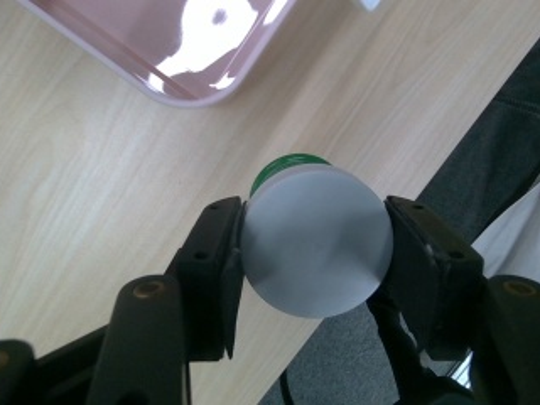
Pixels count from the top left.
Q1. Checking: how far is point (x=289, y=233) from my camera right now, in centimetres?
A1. 9.3

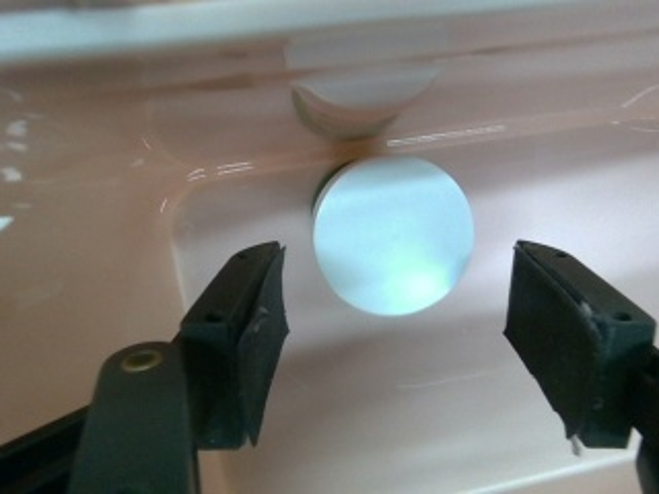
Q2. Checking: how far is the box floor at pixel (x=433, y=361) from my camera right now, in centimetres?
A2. 17.3

